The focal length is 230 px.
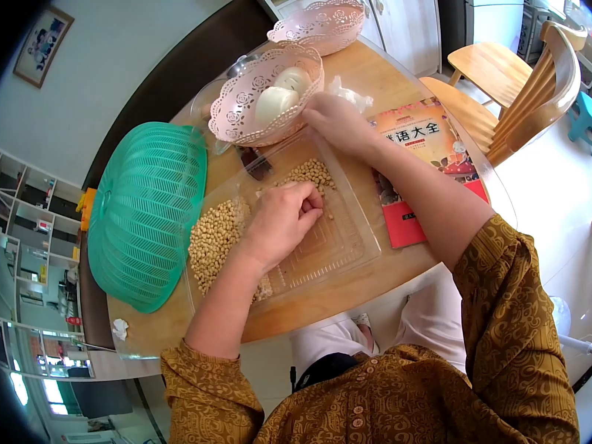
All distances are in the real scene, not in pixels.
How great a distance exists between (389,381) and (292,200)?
27.3 centimetres

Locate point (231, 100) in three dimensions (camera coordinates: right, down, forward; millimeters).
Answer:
(-148, -270, 441)

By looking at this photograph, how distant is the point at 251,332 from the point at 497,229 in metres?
0.374

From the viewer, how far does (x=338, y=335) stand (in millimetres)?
560

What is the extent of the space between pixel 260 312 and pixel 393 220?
0.795 feet

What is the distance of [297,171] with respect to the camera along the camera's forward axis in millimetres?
362

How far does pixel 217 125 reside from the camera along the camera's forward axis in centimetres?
40.9

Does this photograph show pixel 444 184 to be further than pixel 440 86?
No

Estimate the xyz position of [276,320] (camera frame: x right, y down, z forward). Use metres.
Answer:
(-0.032, 0.150, 0.325)

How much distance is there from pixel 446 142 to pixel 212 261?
15.69 inches

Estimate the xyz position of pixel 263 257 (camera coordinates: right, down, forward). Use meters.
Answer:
(-0.037, 0.040, 0.254)

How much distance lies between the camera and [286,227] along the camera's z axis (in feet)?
0.860

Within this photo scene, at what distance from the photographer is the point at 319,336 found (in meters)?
0.533

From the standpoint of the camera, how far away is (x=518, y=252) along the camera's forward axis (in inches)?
5.48

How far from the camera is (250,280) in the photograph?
0.252 metres

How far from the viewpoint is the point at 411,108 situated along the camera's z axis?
0.956 ft

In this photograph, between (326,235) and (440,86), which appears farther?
(440,86)

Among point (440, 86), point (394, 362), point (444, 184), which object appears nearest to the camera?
point (444, 184)

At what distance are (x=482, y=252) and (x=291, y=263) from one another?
25.2 cm

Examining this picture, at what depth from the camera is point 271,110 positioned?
347 mm

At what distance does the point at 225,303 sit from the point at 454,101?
0.879 metres

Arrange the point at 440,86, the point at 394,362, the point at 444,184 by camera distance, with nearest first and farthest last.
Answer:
the point at 444,184
the point at 394,362
the point at 440,86
